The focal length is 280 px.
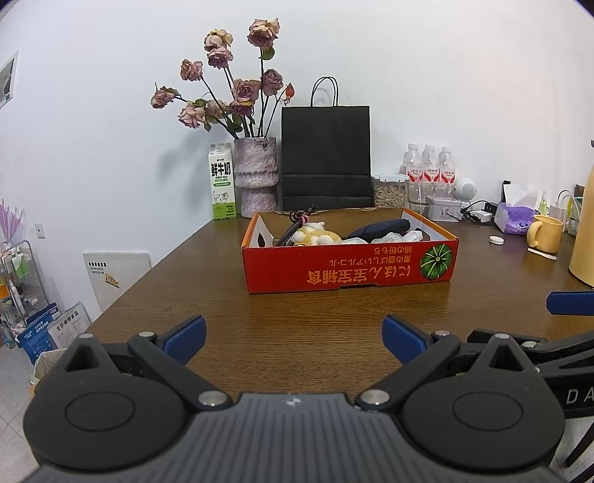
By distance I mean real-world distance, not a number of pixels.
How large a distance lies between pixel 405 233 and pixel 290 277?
240 mm

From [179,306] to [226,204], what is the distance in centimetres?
51.0

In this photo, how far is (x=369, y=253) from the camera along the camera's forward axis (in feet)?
1.23

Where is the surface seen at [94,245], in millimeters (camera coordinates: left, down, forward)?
(923, -13, 1038)

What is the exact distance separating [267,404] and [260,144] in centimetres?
76.1

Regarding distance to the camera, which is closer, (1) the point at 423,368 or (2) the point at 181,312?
(1) the point at 423,368

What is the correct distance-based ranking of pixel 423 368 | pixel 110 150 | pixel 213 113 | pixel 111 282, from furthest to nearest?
pixel 111 282 > pixel 110 150 > pixel 213 113 > pixel 423 368

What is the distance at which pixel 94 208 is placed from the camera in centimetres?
97.5

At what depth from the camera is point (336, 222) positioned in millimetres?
592

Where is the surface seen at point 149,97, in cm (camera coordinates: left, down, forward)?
(53.6, -55.8, 81.0)

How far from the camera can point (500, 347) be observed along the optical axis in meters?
0.07

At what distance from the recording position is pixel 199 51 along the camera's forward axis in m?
0.74

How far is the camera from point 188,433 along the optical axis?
0.04m

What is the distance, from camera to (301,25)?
69.6 centimetres

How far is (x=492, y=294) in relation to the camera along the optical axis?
35.1 cm

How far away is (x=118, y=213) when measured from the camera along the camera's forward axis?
0.97 meters

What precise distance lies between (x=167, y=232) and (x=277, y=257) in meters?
0.77

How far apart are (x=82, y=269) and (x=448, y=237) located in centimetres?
148.6

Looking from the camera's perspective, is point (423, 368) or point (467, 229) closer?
point (423, 368)

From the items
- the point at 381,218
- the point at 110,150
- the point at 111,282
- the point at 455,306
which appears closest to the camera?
the point at 455,306

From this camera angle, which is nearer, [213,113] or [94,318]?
[213,113]

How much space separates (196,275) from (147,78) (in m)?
0.84

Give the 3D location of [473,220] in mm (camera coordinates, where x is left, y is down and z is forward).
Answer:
(-561, -87, 740)
